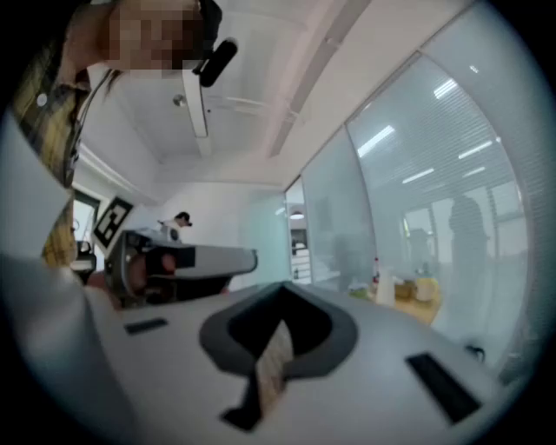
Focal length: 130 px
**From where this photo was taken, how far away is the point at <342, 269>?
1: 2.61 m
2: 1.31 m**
2

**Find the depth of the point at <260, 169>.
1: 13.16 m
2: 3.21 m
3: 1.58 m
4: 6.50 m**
2

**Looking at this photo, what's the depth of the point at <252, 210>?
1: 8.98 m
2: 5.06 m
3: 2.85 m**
3

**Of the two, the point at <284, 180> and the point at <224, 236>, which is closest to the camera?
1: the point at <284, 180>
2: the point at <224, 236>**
2

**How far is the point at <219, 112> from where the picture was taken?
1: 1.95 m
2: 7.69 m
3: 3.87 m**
1

